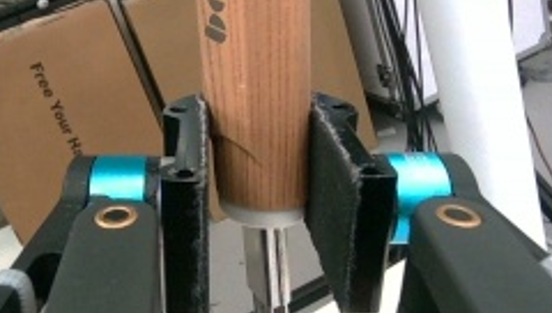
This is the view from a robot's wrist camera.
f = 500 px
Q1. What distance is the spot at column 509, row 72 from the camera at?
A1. 13.1cm or so.

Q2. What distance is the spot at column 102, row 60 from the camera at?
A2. 162.0cm or so.

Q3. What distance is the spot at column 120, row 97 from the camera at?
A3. 168.3cm or so.

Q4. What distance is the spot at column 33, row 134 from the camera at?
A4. 160.2cm or so.

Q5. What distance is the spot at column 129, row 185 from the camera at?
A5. 8.0cm or so.

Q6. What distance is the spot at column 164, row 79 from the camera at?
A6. 171.1cm or so.

